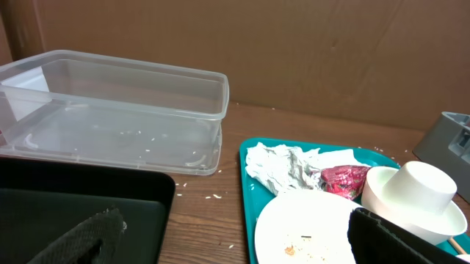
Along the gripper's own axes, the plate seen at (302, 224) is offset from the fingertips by 8.3 cm right, 15.9 cm down and 14.3 cm forward.
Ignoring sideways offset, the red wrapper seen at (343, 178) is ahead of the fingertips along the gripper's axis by 21.3 cm.
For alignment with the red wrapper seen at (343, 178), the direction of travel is right.
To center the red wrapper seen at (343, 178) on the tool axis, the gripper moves 15.8 cm right and 14.2 cm down.
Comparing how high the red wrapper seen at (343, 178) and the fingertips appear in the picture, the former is higher.
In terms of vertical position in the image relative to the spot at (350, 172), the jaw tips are further down.
